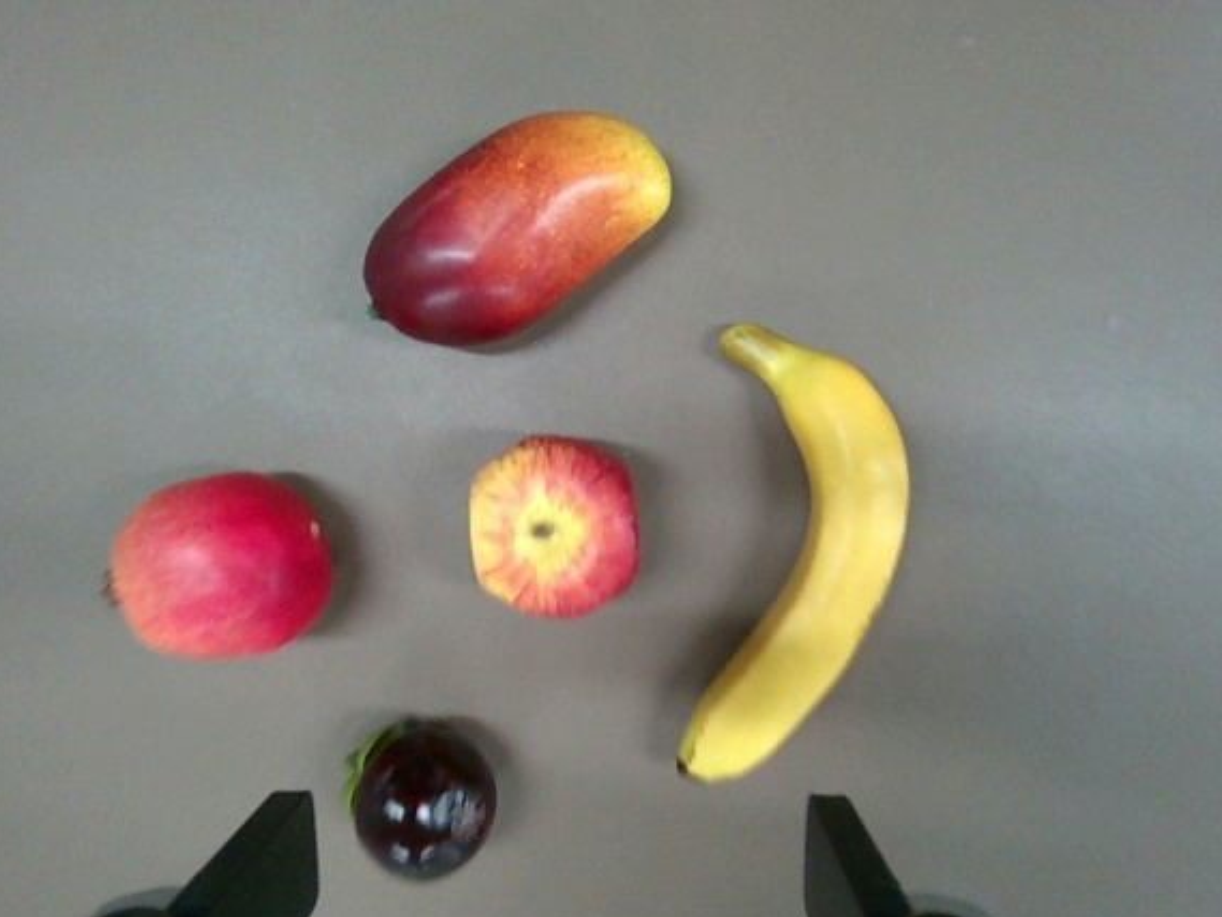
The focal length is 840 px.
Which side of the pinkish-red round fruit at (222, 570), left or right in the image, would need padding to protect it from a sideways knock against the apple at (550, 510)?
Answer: Right
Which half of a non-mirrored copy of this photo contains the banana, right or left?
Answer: Right
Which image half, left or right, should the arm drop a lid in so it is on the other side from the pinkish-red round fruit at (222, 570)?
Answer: Right
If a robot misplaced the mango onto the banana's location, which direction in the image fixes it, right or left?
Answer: Left
